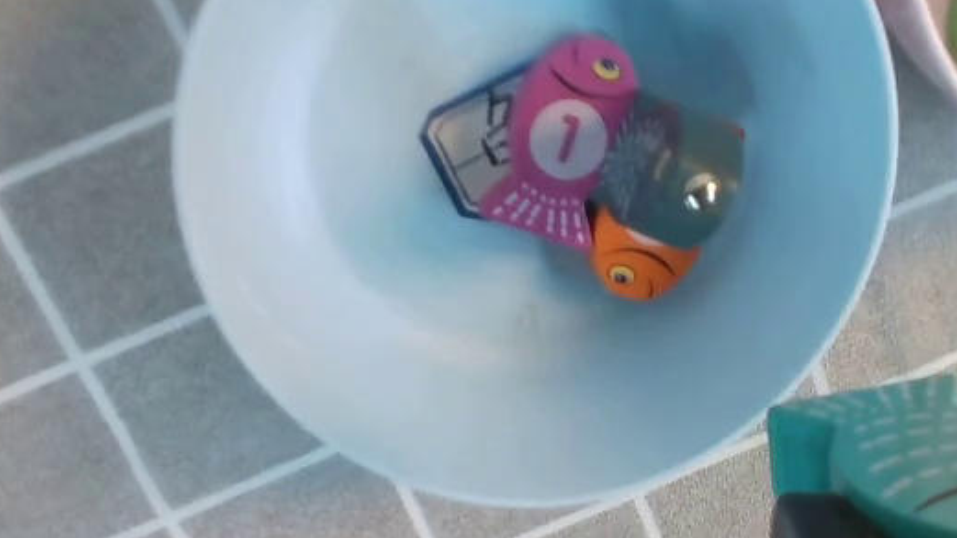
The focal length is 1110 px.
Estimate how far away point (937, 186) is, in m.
0.235
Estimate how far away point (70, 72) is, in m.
0.212
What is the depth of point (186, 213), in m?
0.174
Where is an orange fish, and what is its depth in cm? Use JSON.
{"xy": [638, 269], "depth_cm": 21.2}
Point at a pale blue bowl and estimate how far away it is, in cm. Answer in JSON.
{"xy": [454, 351], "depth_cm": 22.5}
